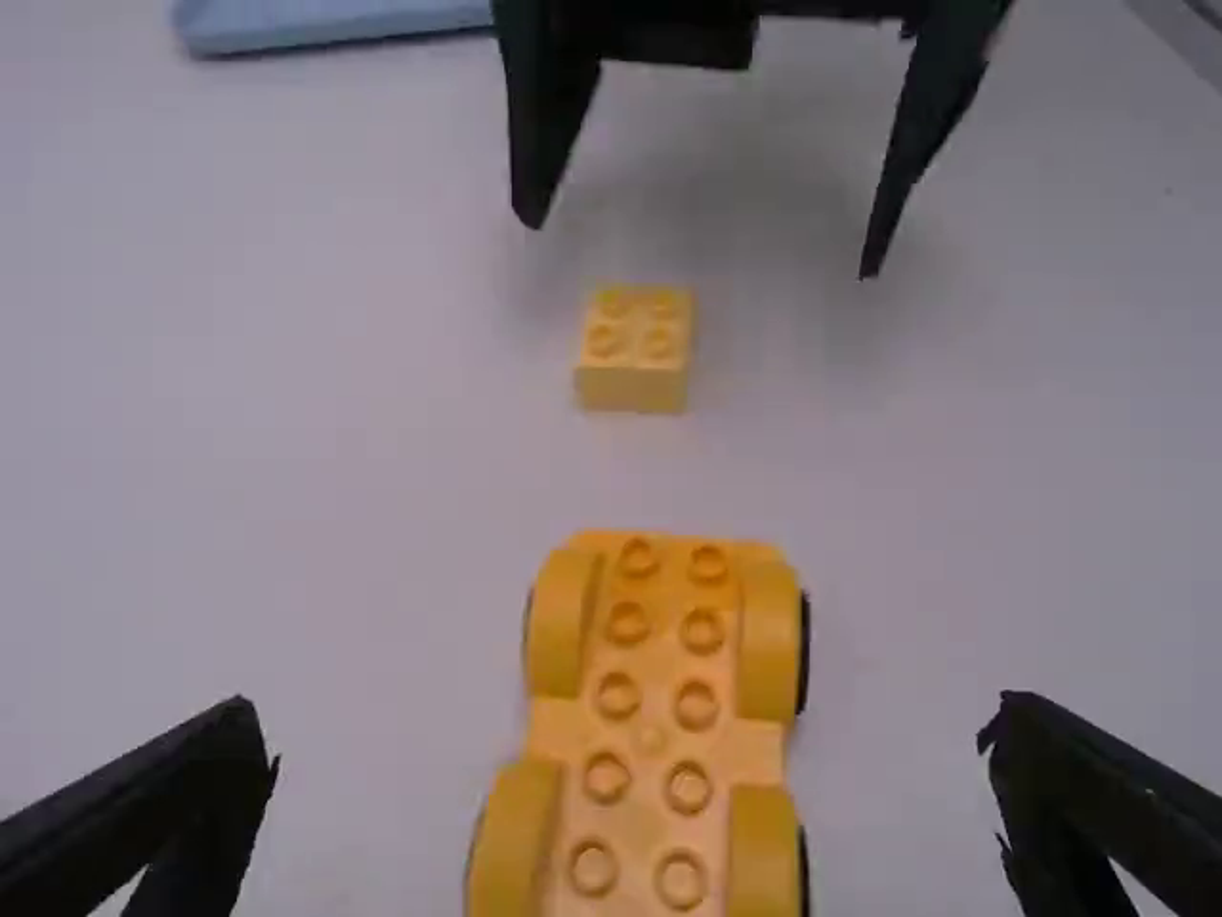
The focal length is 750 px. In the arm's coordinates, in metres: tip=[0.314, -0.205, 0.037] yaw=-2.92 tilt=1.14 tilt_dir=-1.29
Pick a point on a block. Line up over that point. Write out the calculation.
Block: at (634, 362)
Going straight down, the gripper lands at: (667, 834)
Gap right in the image ≈ -0.005 m
Gap up in the image ≈ 0.124 m
Image right, in the arm's axes = (cos(yaw), sin(yaw)) = (cos(-2.92), sin(-2.92)) = (-0.976, -0.220)
Image up, in the arm's axes = (-sin(yaw), cos(yaw)) = (0.220, -0.976)
Move = gap right * image right + gap up * image up = -0.005 * (-0.976, -0.220) + 0.124 * (0.220, -0.976) = (0.032, -0.120) m
Target = tip + move = (0.314, -0.205) + (0.032, -0.120) = (0.346, -0.325) m
Length of the move = sqrt(0.032^2 + (-0.120)^2) = 0.124 m
Lined up before moving (within 0.02 m)? 0.124 >= 0.02, so no
